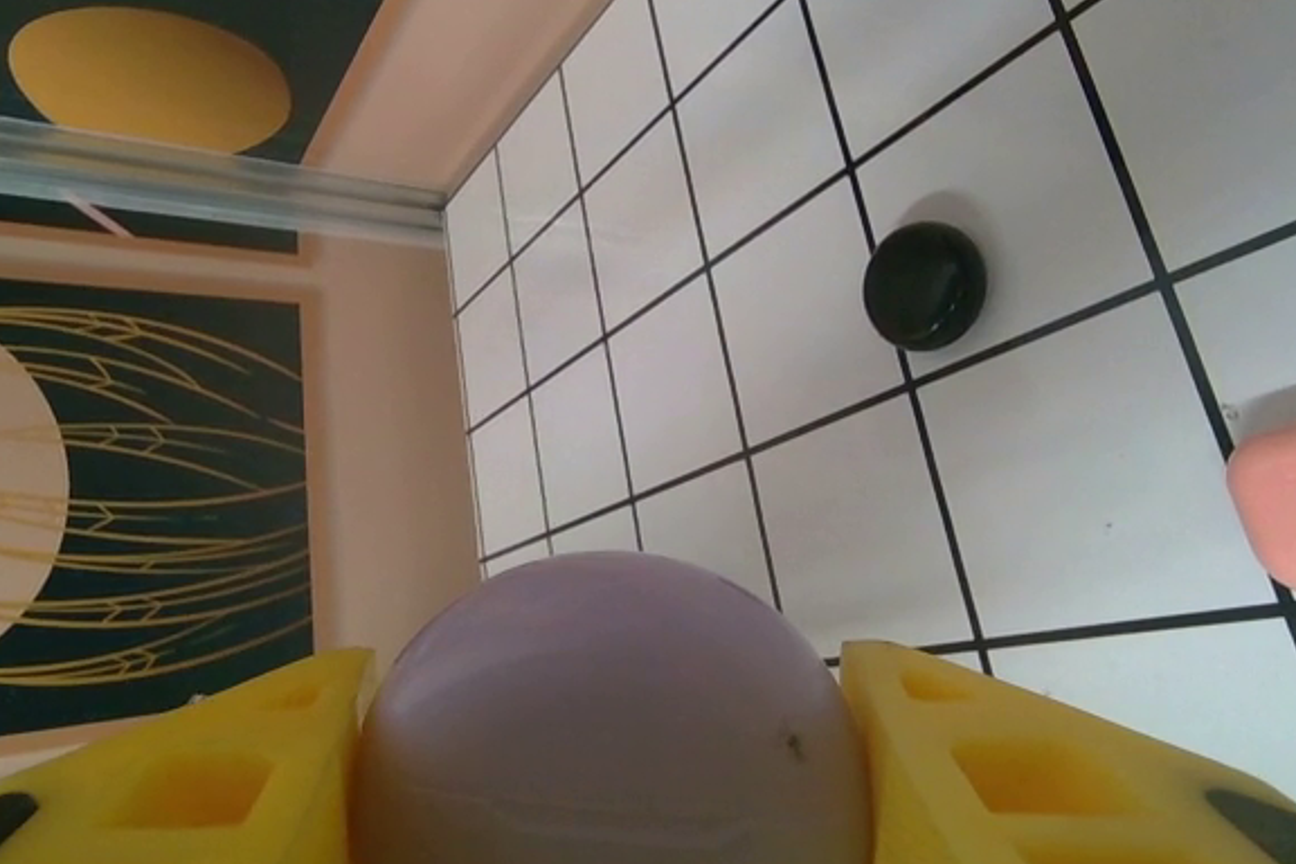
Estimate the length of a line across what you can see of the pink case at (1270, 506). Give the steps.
Real span ≈ 3.7 cm
Edges: (1270, 433), (1270, 572)
Apparent span = 572 - 433 = 139 px
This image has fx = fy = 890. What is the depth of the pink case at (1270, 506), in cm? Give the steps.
Depth = focal length × real span / apparent span = 890 × 3.7 / 139 = 23.7 cm
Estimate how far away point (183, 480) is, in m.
0.647
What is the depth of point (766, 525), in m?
0.418
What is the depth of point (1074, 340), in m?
0.299
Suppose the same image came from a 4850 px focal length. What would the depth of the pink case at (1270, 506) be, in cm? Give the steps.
Depth = focal length × real span / apparent span = 4850 × 3.7 / 139 = 129.1 cm
